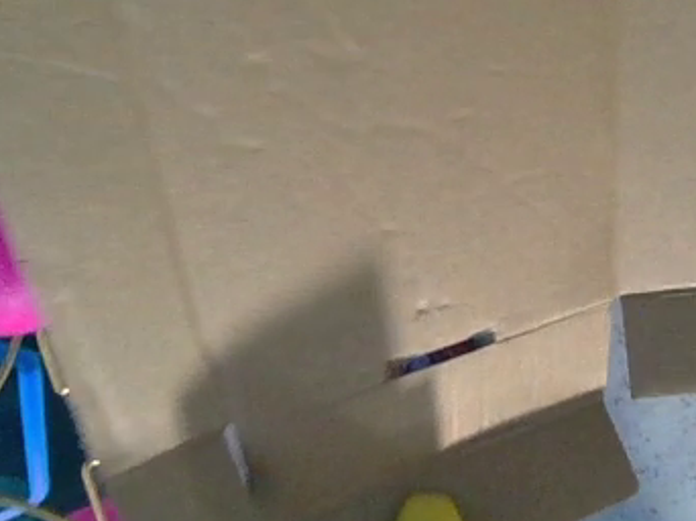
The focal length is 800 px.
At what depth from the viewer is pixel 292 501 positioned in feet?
0.84

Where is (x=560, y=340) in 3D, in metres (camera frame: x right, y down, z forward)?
(0.075, 0.028, 0.275)

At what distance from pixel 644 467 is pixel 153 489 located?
0.25 m

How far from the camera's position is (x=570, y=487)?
0.28 metres

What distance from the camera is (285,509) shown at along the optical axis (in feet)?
0.84

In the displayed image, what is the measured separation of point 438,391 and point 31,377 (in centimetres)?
50.2

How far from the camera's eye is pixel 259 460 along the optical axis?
24.4cm

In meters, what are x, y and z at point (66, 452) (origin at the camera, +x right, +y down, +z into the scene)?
(-0.258, 0.179, 0.764)

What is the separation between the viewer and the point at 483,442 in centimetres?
28.0

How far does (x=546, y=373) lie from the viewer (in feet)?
0.91

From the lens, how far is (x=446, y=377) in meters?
0.26

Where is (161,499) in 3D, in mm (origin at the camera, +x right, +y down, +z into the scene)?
(-52, 68, 229)

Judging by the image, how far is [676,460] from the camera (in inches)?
13.90

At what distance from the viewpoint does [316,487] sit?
0.26m
